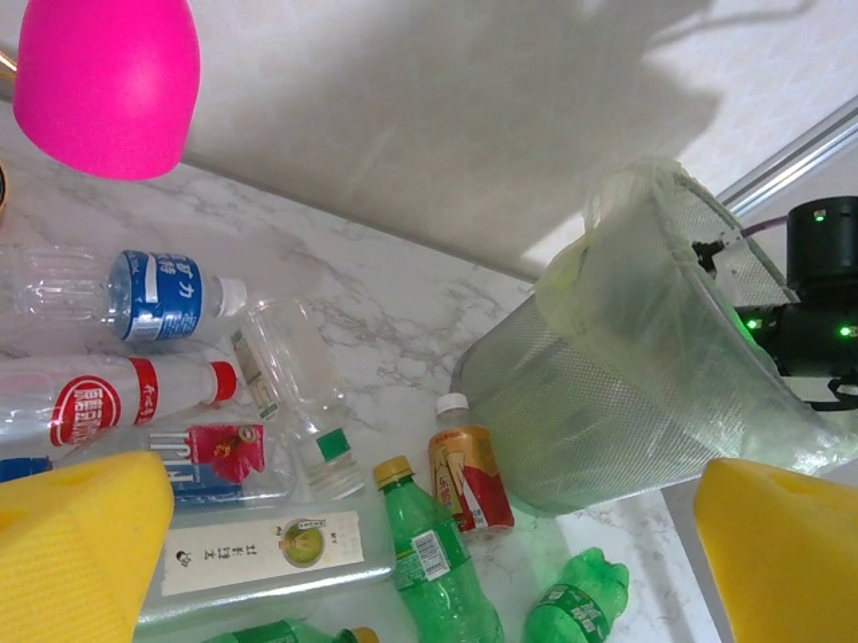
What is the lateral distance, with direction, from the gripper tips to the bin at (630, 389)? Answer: 5.8 inches to the right, approximately.
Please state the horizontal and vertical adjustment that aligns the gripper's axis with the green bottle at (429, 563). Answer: Shift 0.1 inches to the left and 10.5 inches down.
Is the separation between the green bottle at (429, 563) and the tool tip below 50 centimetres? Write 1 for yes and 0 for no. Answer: 1
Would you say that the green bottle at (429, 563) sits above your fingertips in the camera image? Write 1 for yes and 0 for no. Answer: 0.
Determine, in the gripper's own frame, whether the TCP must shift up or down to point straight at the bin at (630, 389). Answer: To aim directly at the bin at (630, 389), the end effector must shift, in its own frame, down.
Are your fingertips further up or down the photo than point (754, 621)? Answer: The fingertips are further up in the photo.
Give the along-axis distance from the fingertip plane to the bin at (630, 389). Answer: About 9.9 inches, forward only.
